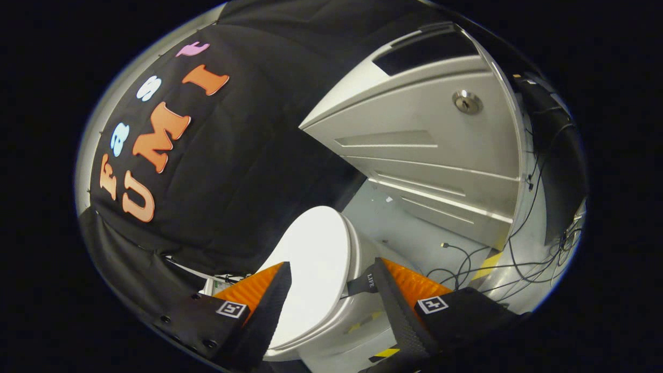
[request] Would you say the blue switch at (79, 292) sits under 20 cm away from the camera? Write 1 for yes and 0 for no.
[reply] no blue switch visible
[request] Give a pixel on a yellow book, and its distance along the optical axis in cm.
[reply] not found
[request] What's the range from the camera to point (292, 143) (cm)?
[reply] ~87.4 cm
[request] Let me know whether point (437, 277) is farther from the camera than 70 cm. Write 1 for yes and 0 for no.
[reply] 0
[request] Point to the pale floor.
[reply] (413, 230)
